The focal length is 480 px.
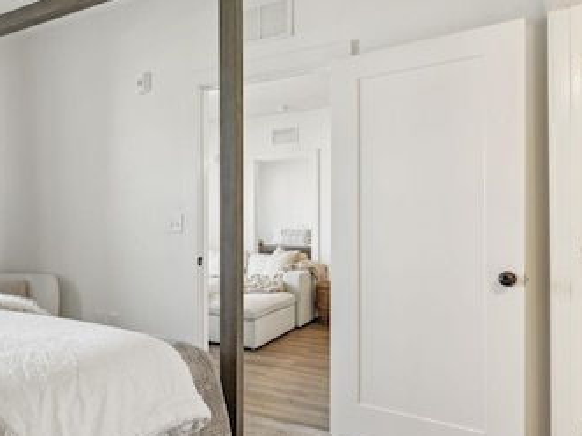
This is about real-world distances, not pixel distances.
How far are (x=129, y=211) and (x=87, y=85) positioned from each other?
3.31 feet

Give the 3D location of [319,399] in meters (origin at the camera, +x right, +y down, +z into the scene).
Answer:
(0.15, 1.15, 3.12)

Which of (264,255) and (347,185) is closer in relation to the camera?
(347,185)

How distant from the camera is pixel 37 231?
3.44 metres

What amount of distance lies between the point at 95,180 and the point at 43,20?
173 centimetres

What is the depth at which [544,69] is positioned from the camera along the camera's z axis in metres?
2.35

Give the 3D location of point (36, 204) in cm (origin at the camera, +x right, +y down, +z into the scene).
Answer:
(-199, -10, 345)

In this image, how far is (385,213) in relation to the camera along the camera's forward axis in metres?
2.50

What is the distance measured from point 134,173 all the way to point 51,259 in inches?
39.5

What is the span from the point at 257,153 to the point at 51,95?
132 inches

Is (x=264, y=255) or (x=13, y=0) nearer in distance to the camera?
(x=13, y=0)

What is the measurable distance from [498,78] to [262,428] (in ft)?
6.67

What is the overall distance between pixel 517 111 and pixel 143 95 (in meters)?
2.13

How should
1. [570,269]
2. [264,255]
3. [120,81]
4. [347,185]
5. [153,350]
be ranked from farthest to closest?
[264,255], [120,81], [347,185], [570,269], [153,350]

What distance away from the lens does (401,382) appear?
8.01 ft

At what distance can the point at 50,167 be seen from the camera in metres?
3.42

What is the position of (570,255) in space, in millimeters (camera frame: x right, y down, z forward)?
(1064, 155, 2183)

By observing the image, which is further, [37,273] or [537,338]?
[37,273]

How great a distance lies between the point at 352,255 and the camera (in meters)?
2.55

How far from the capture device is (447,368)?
2360 millimetres

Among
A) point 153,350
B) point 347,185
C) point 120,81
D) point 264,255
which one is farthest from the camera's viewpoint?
point 264,255

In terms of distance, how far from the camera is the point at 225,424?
1.36 meters

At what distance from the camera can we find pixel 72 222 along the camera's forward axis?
131 inches
